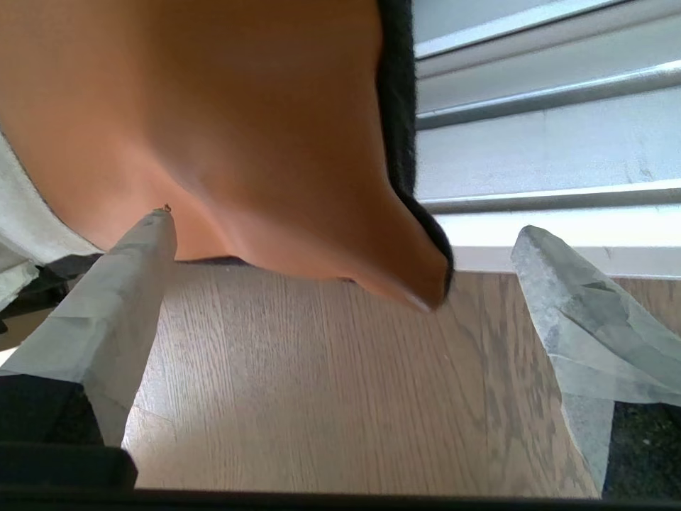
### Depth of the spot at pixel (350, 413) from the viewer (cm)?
38.3 centimeters

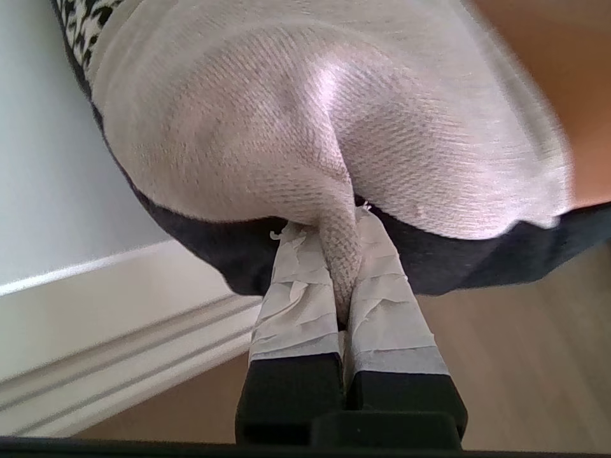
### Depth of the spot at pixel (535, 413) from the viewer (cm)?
119.8 centimeters

